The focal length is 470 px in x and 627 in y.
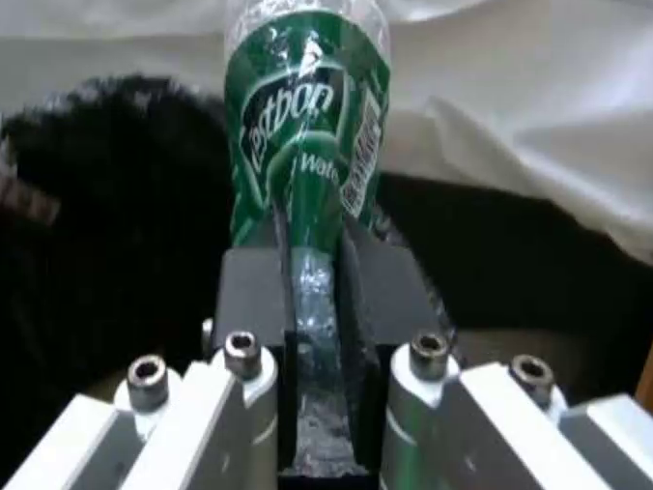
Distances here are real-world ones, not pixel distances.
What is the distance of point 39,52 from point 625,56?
23.58 inches

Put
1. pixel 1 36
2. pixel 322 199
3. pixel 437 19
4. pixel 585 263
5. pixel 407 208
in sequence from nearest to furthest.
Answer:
pixel 322 199 → pixel 1 36 → pixel 437 19 → pixel 407 208 → pixel 585 263

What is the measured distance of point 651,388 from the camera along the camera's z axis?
684 millimetres

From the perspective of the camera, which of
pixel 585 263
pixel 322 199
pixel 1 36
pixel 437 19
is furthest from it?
pixel 585 263

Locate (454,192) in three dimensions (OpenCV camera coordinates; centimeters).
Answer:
(14.3, -4.4, 55.2)

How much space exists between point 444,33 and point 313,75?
1.165 feet

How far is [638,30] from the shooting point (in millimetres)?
570

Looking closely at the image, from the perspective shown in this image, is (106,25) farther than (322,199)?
Yes

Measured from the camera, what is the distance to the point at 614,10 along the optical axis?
0.56 m

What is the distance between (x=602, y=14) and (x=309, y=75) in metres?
0.54

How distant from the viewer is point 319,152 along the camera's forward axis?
0.427ft

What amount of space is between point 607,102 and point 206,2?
1.467ft

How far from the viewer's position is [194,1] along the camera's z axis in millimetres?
360

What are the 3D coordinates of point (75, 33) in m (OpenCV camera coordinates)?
(-0.193, -0.123, 0.342)

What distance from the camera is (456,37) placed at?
46.0 centimetres

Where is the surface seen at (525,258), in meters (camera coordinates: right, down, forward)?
(0.250, 0.013, 0.625)

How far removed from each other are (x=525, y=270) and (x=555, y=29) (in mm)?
224

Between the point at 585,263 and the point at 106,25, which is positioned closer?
the point at 106,25

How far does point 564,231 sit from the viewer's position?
62.7cm

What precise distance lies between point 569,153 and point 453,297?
0.17m

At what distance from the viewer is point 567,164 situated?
1.812ft

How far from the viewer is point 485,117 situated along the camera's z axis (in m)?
0.50

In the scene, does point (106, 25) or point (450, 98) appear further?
point (450, 98)
